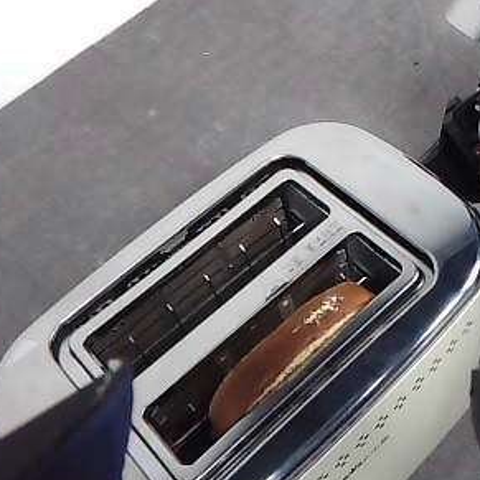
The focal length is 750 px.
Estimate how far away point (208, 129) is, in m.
0.692
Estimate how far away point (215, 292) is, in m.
0.423
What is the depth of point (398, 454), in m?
0.421
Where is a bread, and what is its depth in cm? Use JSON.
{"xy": [312, 325], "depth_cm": 36.2}
